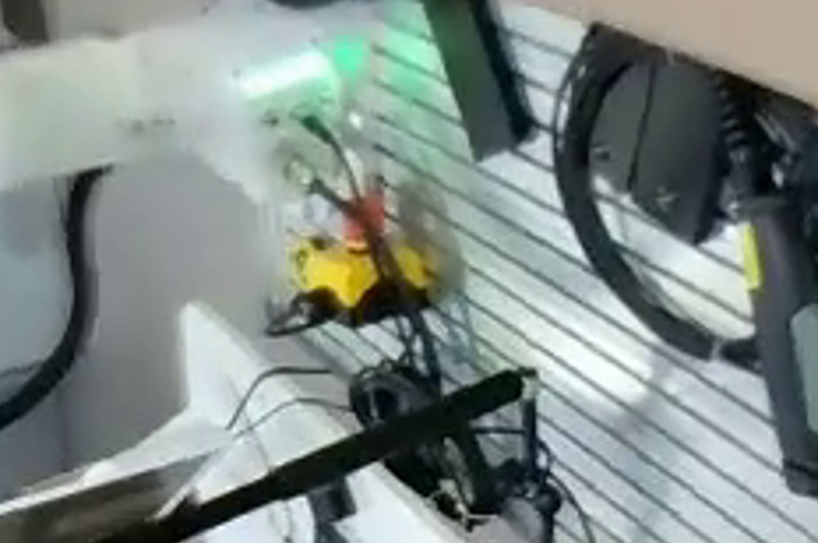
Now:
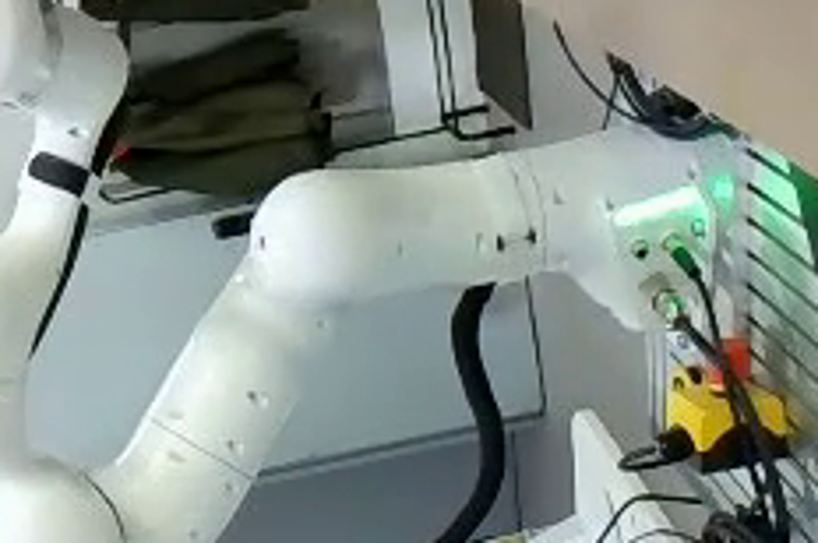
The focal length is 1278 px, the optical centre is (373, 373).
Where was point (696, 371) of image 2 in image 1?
[320, 240]
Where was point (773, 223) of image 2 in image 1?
[407, 84]
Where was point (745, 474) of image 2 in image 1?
[391, 325]
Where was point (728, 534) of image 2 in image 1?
[378, 385]
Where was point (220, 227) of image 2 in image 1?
out of view
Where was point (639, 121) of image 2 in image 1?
out of view
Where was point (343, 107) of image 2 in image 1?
out of view
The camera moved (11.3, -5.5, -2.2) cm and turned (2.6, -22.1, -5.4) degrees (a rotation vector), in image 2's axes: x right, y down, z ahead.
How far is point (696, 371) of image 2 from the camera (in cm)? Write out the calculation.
In image 1: (320, 240)
Lens distortion: small
Corrected for the turn = (320, 240) rotated by (-2.6, 22.1, 5.4) degrees = (841, 312)
Shift in x = 841 - 696 = 145 px
Pixels from centre = 841 - 373 = 468 px
Depth = (focal length * move right - pixels from centre * move ahead) / shift = (1278 * 11.3 - 468 * (-2.2)) / 145 = (14441.4 - (-1029.6)) / 145 = 15471 / 145 = 106.7 cm
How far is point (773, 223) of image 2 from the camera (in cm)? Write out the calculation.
In image 1: (407, 84)
Lens distortion: too large to triangulate
Estimated depth: about 95.1 cm
